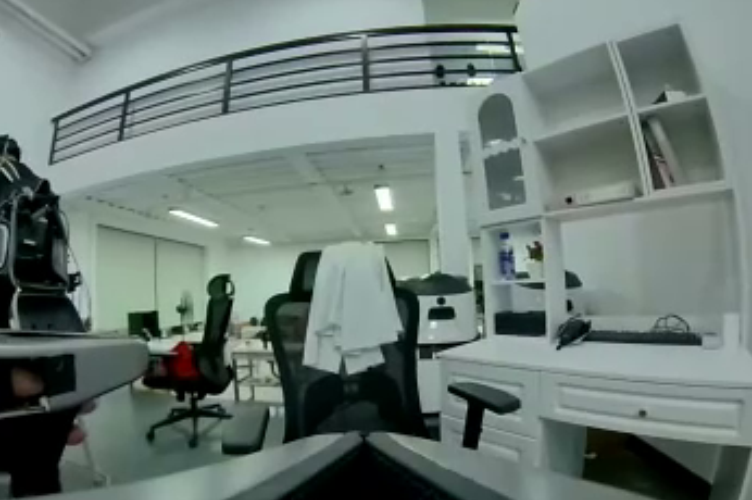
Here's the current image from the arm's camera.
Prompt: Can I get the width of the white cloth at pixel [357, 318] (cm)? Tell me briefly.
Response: The estimated width of the white cloth at pixel [357, 318] is 27.0 centimetres.

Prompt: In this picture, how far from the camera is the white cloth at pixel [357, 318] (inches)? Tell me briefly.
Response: Looking through the camera, the white cloth at pixel [357, 318] is about 40.0 inches away.

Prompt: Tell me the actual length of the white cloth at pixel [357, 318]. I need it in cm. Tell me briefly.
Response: Physically, the white cloth at pixel [357, 318] is about 43.3 centimetres in length.

